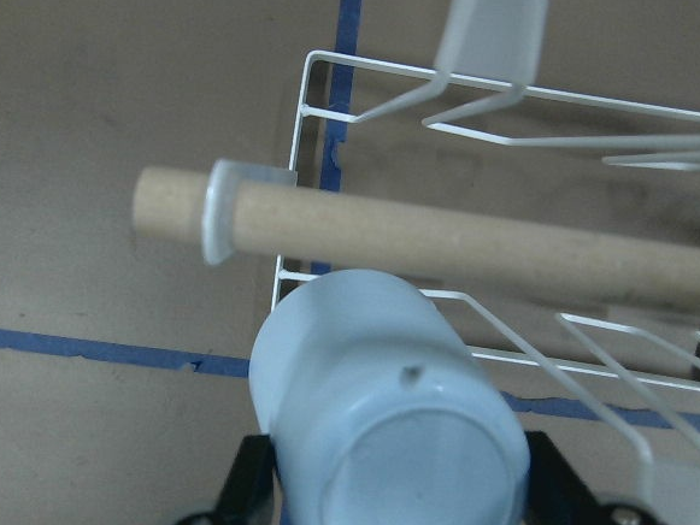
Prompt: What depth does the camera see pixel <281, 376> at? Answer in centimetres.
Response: 15.4 centimetres.

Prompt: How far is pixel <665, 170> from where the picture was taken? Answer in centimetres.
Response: 27.3 centimetres.

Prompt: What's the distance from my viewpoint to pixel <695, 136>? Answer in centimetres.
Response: 26.9 centimetres.

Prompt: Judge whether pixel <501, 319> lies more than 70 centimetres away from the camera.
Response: Nope.

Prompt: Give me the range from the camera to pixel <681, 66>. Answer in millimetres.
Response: 265 millimetres.

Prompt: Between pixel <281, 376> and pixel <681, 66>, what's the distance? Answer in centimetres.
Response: 24.3 centimetres.

